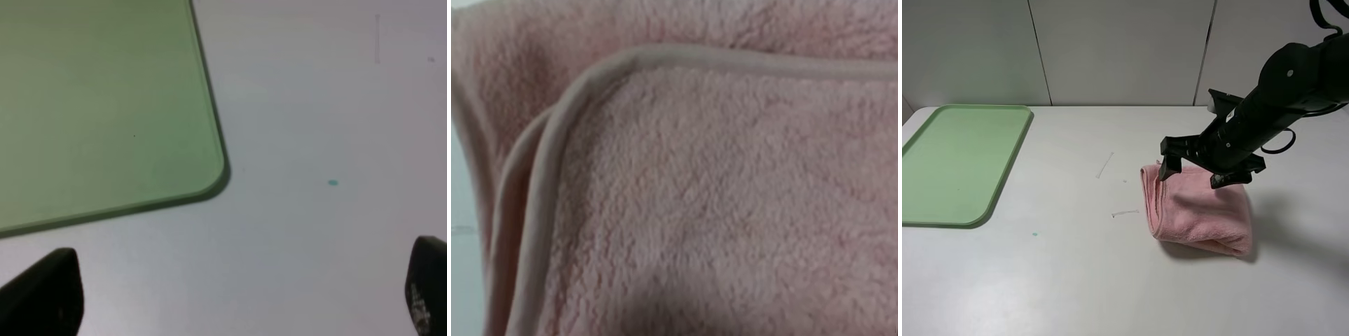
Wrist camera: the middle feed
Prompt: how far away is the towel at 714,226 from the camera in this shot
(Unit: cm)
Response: Roughly 17.0 cm from the viewpoint.

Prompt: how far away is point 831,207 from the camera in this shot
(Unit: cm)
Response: The depth is 16.9 cm.

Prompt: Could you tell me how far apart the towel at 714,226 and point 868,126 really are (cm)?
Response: Best guess: 4.8 cm.

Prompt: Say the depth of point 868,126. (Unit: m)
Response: Around 0.168 m.

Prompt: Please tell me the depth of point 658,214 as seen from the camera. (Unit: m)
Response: Close to 0.170 m.

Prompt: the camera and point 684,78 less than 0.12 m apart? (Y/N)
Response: N.

